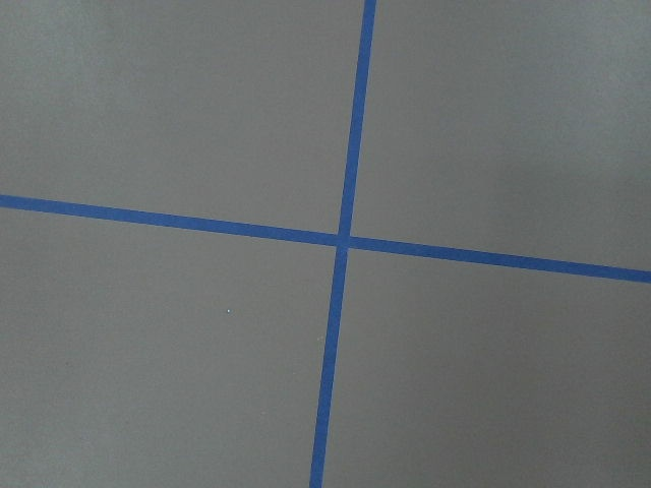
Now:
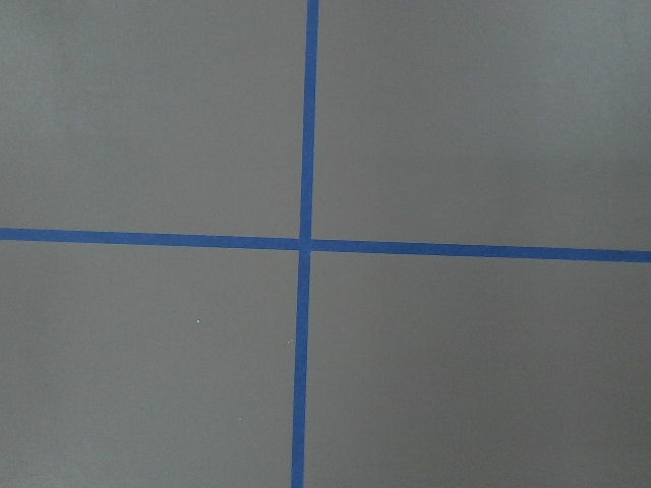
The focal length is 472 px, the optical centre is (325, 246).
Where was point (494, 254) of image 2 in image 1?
[531, 267]
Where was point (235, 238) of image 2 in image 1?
[273, 229]
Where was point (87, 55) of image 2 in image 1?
[135, 27]
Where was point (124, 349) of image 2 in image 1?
[151, 332]
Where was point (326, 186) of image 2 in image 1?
[368, 184]
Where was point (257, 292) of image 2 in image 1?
[291, 285]
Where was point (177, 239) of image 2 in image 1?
[214, 225]
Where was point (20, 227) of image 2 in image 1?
[52, 198]
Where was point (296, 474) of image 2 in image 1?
[316, 471]
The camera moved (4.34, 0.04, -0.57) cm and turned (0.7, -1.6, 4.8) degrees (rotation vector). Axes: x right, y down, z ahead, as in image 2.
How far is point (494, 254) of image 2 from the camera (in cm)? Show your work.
Match in image 1: (531, 267)
Lens distortion: small
Corrected for the turn = (531, 267) rotated by (-0.7, 1.6, -4.8) degrees = (548, 255)
Shift in x = 548 − 494 = 54 px
Pixels from centre = 548 − 325 = 223 px
Depth = (focal length × move right − pixels from centre × move ahead) / shift = (472 × 4.34 − 223 × (-0.57)) / 54 = (2048.48 − (-127.11)) / 54 = 2175.59 / 54 = 40.3 cm
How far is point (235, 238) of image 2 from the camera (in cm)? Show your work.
Match in image 1: (273, 229)
Lens distortion: small
Corrected for the turn = (273, 229) rotated by (-0.7, 1.6, -4.8) degrees = (285, 239)
Shift in x = 285 − 235 = 50 px
Pixels from centre = 285 − 325 = -40 px
Depth = (focal length × move right − pixels from centre × move ahead) / shift = (472 × 4.34 − (-40) × (-0.57)) / 50 = (2048.48 − 22.8) / 50 = 2025.68 / 50 = 40.5 cm
